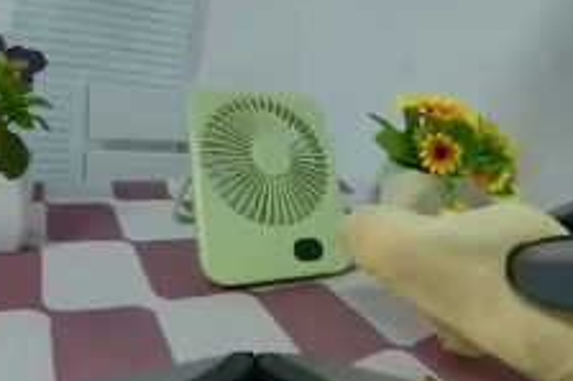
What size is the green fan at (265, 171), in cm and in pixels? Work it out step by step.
True span ≈ 15.6 cm
Edge pixels: (259, 92), (275, 281)
Span in the image = sqrt((275 - 259)^2 + (281 - 92)^2) = 190 px
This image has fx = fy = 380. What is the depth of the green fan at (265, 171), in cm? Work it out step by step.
Depth = focal length * true span / span in the image = 380 * 15.6 / 190 = 31.2 cm
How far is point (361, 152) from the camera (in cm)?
72.8
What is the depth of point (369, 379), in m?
0.088
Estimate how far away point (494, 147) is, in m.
0.389
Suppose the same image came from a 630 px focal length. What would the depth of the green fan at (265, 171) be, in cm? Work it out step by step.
Depth = focal length * true span / span in the image = 630 * 15.6 / 190 = 51.7 cm
